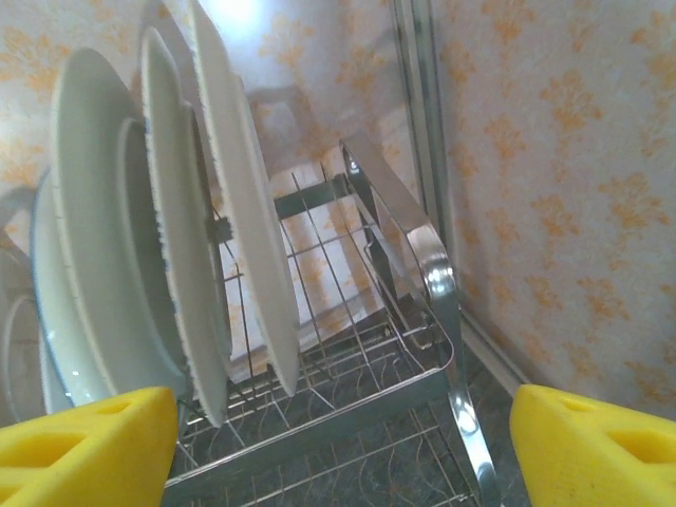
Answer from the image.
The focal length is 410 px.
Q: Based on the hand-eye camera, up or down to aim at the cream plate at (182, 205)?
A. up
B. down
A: A
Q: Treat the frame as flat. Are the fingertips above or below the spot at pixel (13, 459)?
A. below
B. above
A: B
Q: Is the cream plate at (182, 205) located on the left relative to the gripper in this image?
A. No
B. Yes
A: B
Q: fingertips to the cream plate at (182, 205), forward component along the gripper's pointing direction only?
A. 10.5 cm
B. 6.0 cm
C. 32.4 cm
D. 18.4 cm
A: A
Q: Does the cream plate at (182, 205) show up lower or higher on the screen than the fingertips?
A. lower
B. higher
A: B
